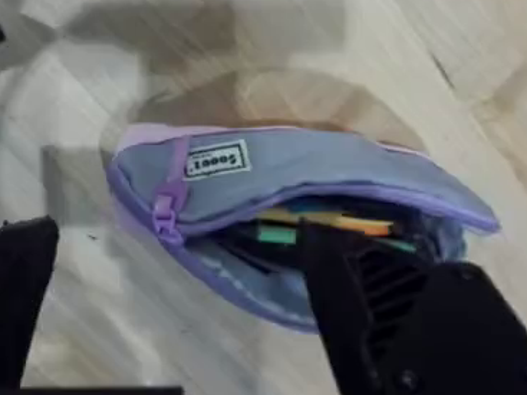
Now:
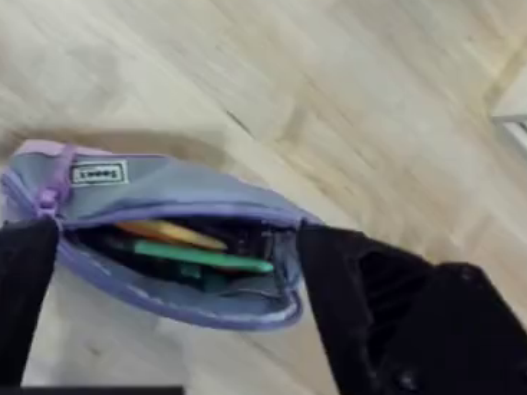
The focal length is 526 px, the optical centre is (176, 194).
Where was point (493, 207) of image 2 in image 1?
out of view
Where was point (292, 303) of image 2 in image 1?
hidden
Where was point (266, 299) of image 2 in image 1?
hidden
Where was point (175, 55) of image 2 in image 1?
out of view
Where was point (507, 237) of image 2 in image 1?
out of view
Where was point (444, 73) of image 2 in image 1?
out of view
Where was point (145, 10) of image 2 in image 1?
out of view
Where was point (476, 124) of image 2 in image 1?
out of view
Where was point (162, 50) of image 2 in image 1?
out of view
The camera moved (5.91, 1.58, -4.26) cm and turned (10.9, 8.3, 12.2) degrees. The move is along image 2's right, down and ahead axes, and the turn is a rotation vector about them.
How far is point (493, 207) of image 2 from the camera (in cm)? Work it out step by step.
Same point in image 1: out of view, so can't triangulate
Depth by eye ≈ 47.9 cm
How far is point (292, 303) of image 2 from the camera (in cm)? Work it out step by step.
Same point in image 1: hidden, so can't triangulate
Depth by eye ≈ 35.0 cm
